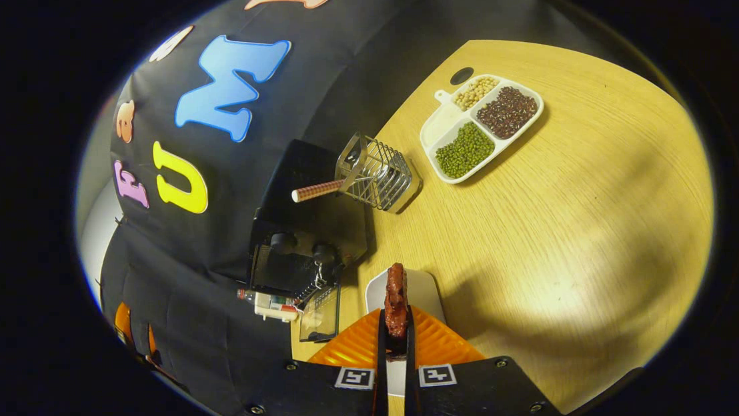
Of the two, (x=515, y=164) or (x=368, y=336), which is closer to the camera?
(x=368, y=336)

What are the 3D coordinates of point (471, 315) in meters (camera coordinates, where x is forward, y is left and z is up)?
(0.137, -0.080, -0.098)

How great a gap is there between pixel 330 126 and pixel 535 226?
48.5 centimetres

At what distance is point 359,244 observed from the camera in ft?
1.015

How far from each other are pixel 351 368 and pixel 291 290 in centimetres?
45.6

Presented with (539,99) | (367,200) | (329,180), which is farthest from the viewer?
(329,180)

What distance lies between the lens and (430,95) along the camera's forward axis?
0.329m

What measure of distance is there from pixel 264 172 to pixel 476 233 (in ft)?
1.930

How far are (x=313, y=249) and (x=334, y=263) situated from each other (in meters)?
0.046

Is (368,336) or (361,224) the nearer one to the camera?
(368,336)

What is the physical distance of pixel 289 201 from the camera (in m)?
0.285

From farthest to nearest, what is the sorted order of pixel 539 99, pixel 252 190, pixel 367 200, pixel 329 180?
pixel 252 190 → pixel 329 180 → pixel 367 200 → pixel 539 99

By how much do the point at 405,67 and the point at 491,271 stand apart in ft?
1.520

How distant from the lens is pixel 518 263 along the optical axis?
4.77 inches

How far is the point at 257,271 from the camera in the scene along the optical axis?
37.8cm

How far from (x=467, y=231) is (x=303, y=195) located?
166 mm

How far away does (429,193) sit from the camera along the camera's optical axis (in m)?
0.248

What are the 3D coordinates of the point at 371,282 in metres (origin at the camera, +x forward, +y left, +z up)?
(0.204, -0.001, -0.085)

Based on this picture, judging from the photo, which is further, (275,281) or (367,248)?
(275,281)

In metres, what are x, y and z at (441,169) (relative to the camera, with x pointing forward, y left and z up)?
(0.220, -0.078, 0.049)

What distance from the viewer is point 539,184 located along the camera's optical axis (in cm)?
12.3

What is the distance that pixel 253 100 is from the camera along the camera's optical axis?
41.8 centimetres

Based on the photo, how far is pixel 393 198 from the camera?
277 mm
